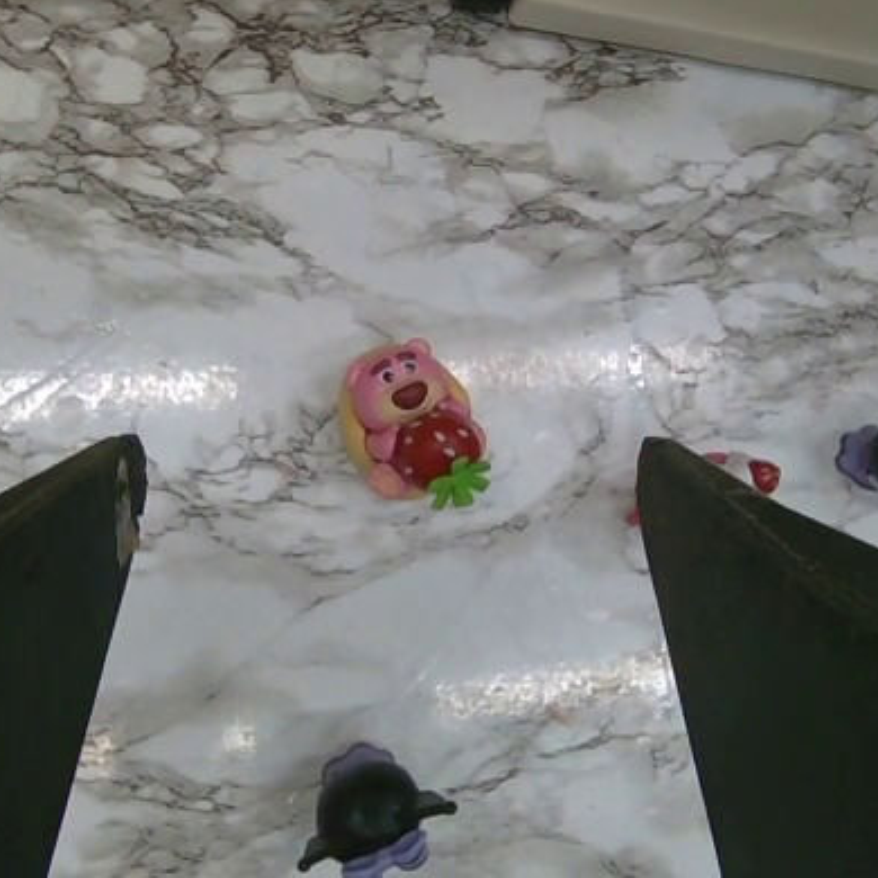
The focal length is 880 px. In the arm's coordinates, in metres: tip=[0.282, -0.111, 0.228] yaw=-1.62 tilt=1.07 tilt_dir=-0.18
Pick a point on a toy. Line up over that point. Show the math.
Toy: pixel (370, 800)
Spot straight below the gripper: (287, 489)
Error right in the image ≈ 0.026 m
Error up in the image ≈ -0.105 m
Image right, in the arm's axes = (cos(yaw), sin(yaw)) = (cos(-1.62), sin(-1.62)) = (-0.049, -0.999)
Image up, in the arm's axes = (-sin(yaw), cos(yaw)) = (0.999, -0.049)
Move = error right × image right + error up × image up = 0.026 × (-0.049, -0.999) + (-0.105) × (0.999, -0.049) = (-0.106, -0.021) m
Goal = tip + move = (0.282, -0.111) + (-0.106, -0.021) = (0.176, -0.132) m
Distance to move = √((-0.106)² + (-0.021)²) = 0.108 m
Lined up to begin with (within 0.02 m)? 0.108 ≥ 0.02, so no
